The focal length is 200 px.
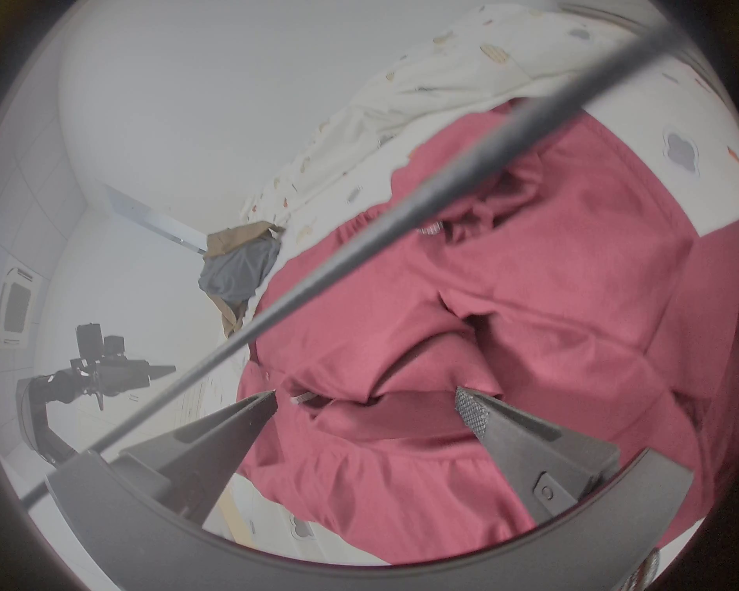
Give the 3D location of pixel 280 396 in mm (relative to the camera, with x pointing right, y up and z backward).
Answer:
(-129, -146, -262)

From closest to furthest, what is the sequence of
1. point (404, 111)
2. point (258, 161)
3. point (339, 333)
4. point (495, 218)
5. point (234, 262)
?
point (495, 218)
point (339, 333)
point (404, 111)
point (234, 262)
point (258, 161)

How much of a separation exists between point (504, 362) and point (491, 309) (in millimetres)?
36

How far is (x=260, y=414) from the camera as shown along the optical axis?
0.247 feet

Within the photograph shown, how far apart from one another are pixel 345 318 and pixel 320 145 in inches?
19.57

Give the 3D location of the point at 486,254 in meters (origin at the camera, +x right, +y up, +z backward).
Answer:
(0.089, 0.031, -0.140)

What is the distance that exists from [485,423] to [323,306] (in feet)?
0.803

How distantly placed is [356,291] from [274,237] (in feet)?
1.869

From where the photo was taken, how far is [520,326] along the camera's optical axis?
107 mm

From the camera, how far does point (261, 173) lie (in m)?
1.064

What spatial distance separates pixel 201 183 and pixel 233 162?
46.0 cm

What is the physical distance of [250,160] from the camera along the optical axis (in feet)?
3.212

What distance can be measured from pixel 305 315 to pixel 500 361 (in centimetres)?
26.4

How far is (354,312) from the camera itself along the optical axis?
23.0 cm

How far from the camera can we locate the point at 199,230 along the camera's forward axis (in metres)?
1.749

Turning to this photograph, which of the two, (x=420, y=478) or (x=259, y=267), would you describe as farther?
(x=259, y=267)

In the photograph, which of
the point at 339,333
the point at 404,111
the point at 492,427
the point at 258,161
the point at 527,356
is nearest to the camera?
the point at 492,427

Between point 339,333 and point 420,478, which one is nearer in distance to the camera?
point 420,478

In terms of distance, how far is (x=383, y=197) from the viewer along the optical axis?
291 millimetres

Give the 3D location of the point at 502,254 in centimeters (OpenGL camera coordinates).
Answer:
(9.7, 2.9, -13.1)

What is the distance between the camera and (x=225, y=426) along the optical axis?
2.02 inches

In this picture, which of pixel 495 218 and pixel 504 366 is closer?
pixel 504 366

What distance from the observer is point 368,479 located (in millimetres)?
133
